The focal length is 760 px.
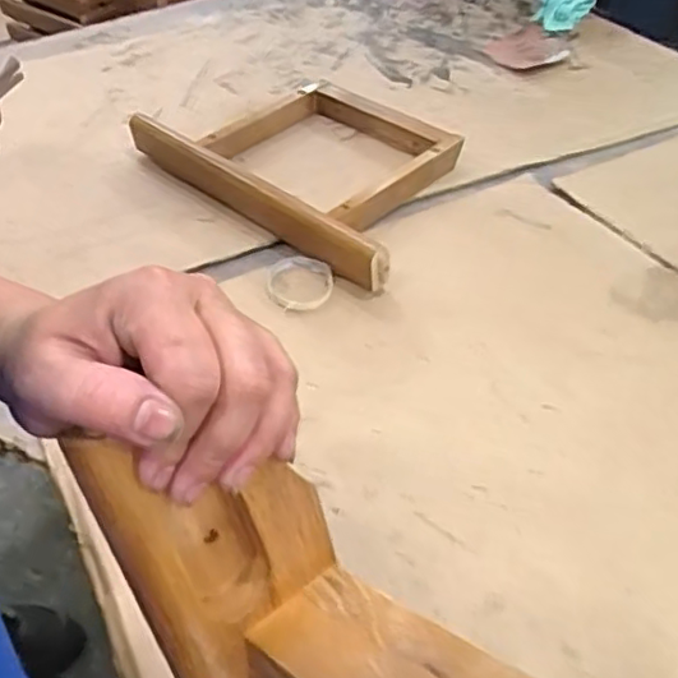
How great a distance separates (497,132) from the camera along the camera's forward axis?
1.17 m

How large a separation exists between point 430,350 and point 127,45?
40.19 inches

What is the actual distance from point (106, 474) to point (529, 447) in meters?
0.59

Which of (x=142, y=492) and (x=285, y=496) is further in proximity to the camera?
(x=285, y=496)

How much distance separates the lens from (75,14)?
82.32 inches

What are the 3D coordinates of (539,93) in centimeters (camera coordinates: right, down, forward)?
(33.5, -41.2, 127.3)

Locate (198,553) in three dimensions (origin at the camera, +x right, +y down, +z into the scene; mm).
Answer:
(-55, 83, 303)

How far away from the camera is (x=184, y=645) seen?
28.5 cm

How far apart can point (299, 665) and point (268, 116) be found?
1.10m

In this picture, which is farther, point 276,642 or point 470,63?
point 470,63

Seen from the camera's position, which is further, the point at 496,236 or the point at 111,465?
the point at 496,236

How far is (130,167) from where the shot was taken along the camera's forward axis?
1149mm

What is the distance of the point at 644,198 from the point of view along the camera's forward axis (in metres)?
1.05

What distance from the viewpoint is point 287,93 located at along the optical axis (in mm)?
1304

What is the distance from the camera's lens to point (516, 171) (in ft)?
3.63

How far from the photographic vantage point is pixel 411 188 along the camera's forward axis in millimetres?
1064

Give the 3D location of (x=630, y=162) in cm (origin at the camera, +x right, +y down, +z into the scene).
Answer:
(42.2, -25.9, 113.1)

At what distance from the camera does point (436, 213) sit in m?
1.05

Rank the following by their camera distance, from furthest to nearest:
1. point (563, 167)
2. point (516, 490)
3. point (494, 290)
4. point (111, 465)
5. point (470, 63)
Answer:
1. point (470, 63)
2. point (563, 167)
3. point (494, 290)
4. point (516, 490)
5. point (111, 465)

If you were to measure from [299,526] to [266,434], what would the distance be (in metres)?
0.05

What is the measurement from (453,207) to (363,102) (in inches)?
10.46

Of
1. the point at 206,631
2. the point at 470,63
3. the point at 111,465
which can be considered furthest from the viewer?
the point at 470,63

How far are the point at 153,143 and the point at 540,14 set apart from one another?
2.815ft
